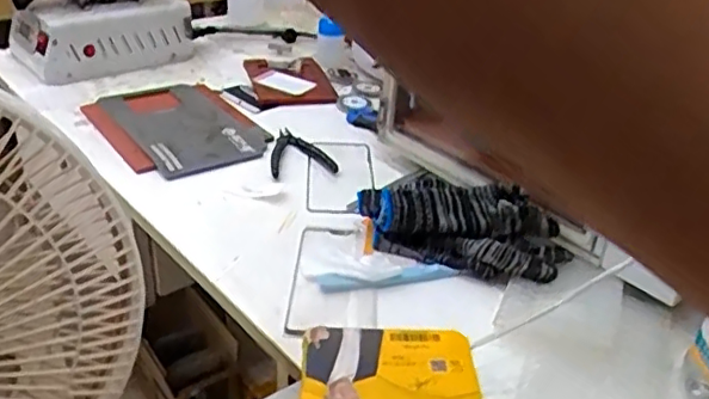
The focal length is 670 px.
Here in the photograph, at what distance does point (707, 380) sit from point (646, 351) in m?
0.06

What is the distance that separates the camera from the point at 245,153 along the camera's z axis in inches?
30.43

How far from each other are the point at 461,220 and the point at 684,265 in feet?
1.73

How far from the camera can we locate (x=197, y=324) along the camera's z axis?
52.76 inches

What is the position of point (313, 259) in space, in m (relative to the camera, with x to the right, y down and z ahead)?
(-0.037, 0.055, 0.611)

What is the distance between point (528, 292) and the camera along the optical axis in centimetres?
57.3

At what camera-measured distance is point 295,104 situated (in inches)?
35.16

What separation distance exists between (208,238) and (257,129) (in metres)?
0.22

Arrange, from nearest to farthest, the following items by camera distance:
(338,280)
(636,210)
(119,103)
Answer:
(636,210)
(338,280)
(119,103)

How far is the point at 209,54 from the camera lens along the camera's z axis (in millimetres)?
1042

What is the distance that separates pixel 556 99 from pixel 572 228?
0.54 m

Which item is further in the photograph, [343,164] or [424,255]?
[343,164]

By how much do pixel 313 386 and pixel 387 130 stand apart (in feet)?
1.40

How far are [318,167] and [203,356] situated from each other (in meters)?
0.68

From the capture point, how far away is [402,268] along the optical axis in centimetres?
60.3

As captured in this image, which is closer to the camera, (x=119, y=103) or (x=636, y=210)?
(x=636, y=210)

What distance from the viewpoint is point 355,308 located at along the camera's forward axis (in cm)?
57.3

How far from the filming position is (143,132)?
775mm

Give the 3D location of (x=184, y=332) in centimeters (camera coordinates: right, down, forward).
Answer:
(-33.8, 26.4, 134.2)

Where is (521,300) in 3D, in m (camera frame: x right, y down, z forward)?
(0.141, 0.086, 0.572)

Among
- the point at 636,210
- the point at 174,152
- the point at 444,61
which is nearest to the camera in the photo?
the point at 636,210

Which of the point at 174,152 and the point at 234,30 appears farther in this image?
the point at 234,30

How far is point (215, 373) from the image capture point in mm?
1279
